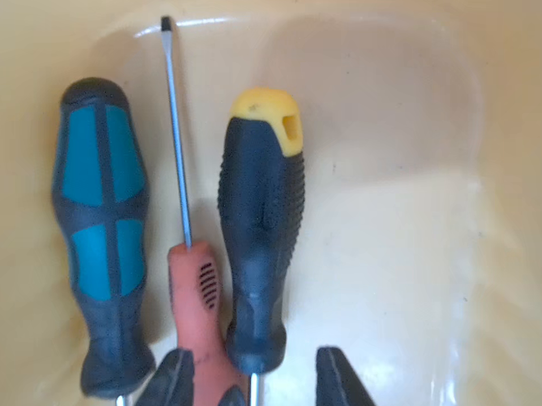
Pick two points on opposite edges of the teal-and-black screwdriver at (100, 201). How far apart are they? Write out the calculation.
Actual size ≈ 9.9 cm
Opposite edges: (82, 80), (130, 392)
Size in the image = √((130 − 82)² + (392 − 80)²) = 316 px
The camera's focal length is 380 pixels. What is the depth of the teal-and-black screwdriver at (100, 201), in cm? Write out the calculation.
Depth = focal length × actual size ÷ size in the image = 380 × 9.9 ÷ 316 = 11.9 cm
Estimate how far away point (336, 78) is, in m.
0.127
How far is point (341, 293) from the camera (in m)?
0.137
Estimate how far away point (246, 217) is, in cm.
11.0
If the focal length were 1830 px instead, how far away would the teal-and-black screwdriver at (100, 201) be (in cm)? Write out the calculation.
Depth = focal length × actual size ÷ size in the image = 1830 × 9.9 ÷ 316 = 57.3 cm
